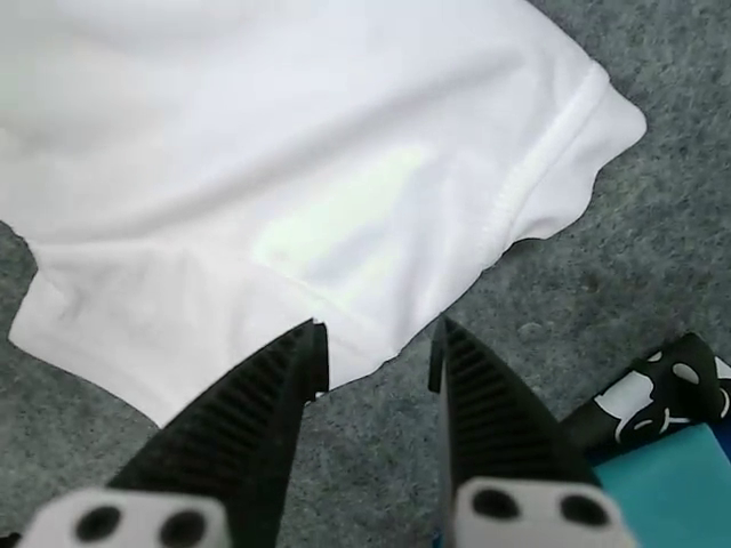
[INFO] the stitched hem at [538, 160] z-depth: 18.4 centimeters
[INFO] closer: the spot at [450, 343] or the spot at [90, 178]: the spot at [450, 343]
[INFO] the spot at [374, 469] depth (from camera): 24.2 centimeters
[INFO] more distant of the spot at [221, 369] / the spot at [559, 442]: the spot at [221, 369]
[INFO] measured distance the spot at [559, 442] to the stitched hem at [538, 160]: 12.0 centimeters
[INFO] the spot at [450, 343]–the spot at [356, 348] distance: 9.6 centimeters
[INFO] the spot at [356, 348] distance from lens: 21.2 centimeters
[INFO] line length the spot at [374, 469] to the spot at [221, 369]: 8.6 centimeters
